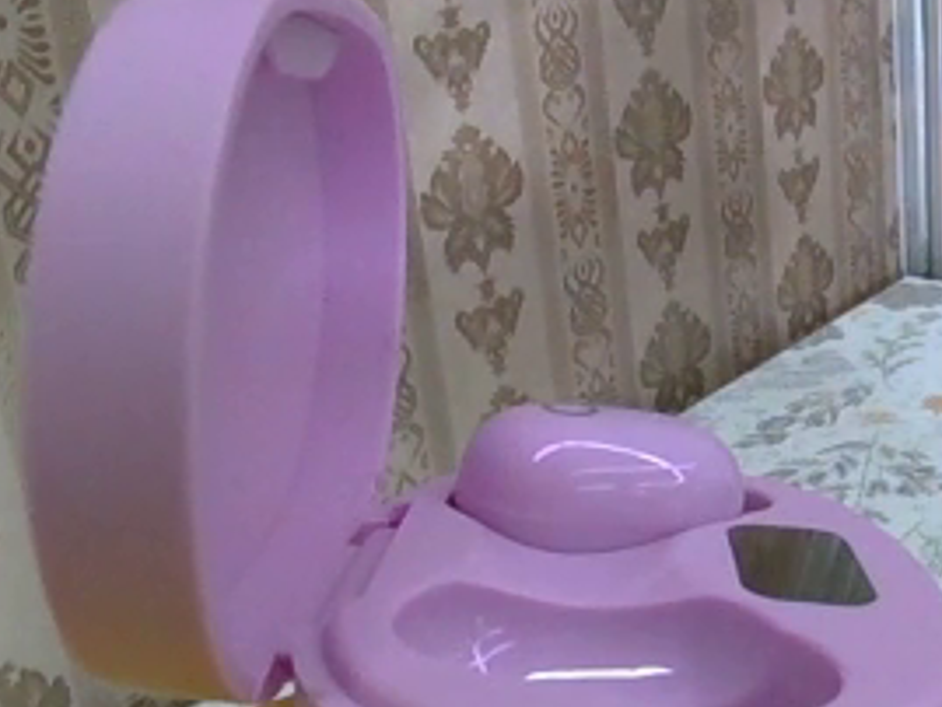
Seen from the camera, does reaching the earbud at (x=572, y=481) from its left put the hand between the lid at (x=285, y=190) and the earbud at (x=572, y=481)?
yes
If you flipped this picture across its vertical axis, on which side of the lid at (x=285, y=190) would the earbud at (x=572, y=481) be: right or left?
left
